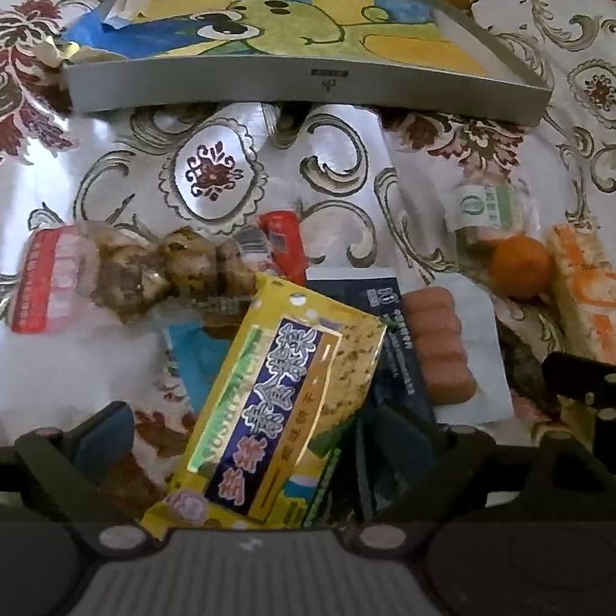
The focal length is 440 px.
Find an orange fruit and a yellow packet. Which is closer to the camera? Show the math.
Orange fruit: at (520, 267), depth ≈ 21.2 cm
Yellow packet: at (291, 386), depth ≈ 15.1 cm
Compare the depths: 15.1 < 21.2
Closer to the camera: yellow packet
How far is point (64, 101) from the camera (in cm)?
26.4
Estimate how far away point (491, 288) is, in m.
0.23
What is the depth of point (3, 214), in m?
0.21
